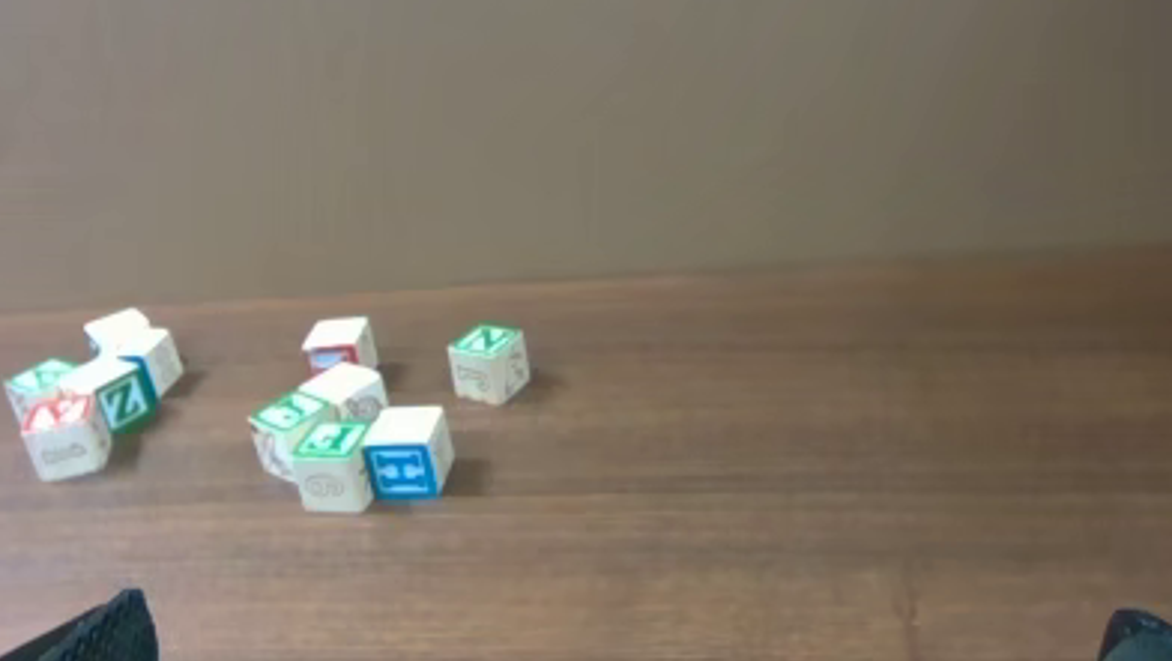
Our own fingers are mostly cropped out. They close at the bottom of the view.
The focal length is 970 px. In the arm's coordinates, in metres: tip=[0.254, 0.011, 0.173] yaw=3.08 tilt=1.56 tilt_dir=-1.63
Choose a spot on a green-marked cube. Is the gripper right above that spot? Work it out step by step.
Green-marked cube: at (297, 411)
Spot straight below the gripper: below the image
Offset right in the image ≈ -0.171 m
Offset up in the image ≈ 0.318 m
Image right, in the arm's axes = (cos(yaw), sin(yaw)) = (cos(3.08), sin(3.08)) = (-0.998, 0.062)
Image up, in the arm's axes = (-sin(yaw), cos(yaw)) = (-0.062, -0.998)
Move = offset right × image right + offset up × image up = -0.171 × (-0.998, 0.062) + 0.318 × (-0.062, -0.998) = (0.151, -0.328) m
Target = tip + move = (0.254, 0.011) + (0.151, -0.328) = (0.405, -0.317) m
Length of the move = √(0.151² + (-0.328)²) = 0.361 m
Lined up (within 0.02 m)? 0.361 ≥ 0.02, so no
